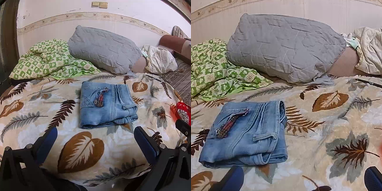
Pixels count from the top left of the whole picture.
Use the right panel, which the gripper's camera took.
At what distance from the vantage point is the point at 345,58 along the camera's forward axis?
73.0cm

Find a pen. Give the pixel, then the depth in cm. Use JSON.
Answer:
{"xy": [370, 83], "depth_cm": 62.6}

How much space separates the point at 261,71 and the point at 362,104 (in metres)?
0.485

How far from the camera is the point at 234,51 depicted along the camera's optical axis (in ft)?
2.366

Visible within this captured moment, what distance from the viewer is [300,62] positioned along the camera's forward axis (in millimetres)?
617

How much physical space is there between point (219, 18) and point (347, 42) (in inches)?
36.62

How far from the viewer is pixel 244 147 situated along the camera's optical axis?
0.887 ft

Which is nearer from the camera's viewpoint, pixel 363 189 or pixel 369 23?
pixel 363 189

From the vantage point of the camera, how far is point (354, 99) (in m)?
0.471

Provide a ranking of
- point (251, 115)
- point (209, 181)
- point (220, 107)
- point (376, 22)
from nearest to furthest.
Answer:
point (209, 181) < point (251, 115) < point (220, 107) < point (376, 22)

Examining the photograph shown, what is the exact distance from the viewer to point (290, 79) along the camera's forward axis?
64.2 centimetres

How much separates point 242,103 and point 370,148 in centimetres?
36.5

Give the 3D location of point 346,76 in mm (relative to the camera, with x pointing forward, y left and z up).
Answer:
(740, -320, 109)

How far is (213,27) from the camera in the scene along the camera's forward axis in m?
0.973

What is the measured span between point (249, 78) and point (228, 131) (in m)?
0.400

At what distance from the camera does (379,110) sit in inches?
17.30

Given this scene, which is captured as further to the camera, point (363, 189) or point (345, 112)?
point (345, 112)

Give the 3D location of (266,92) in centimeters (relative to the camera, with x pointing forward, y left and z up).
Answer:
(62.2, 8.4, 1.5)
